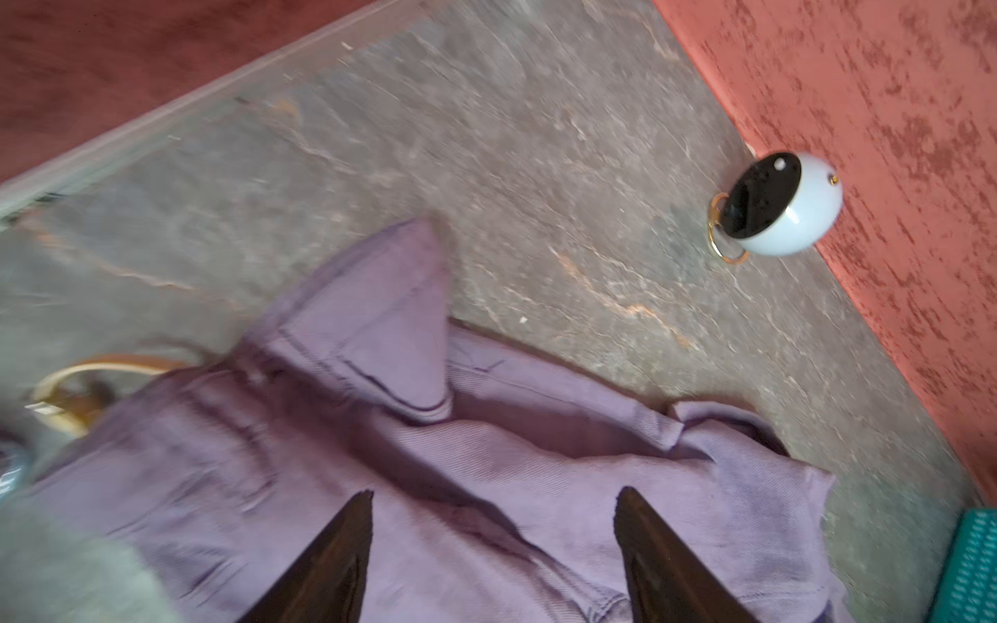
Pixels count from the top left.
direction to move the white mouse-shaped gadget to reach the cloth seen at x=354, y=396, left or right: left
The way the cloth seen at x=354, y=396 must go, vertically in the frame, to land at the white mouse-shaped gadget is up.
